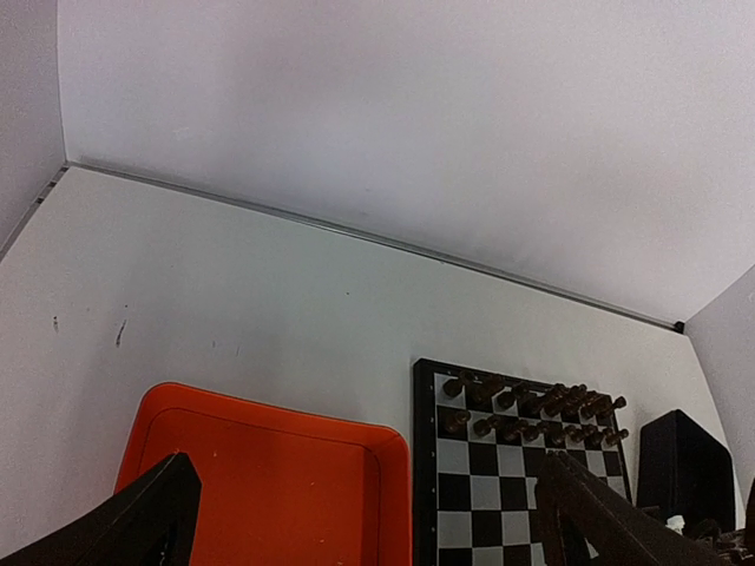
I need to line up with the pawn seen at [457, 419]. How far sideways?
8 centimeters right.

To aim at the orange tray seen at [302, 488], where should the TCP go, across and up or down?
5 centimeters left and 17 centimeters down.

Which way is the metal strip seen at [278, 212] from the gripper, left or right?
Left.

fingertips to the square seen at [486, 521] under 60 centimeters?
Yes.

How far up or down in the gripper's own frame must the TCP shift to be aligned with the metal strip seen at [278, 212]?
4 centimeters down.

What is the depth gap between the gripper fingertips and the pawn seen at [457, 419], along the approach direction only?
Approx. 18 centimeters.

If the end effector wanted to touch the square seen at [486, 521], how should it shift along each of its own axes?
10 centimeters right, 22 centimeters down and 11 centimeters forward.

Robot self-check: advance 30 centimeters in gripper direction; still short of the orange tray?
No.

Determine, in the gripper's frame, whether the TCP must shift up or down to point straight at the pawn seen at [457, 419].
Down.

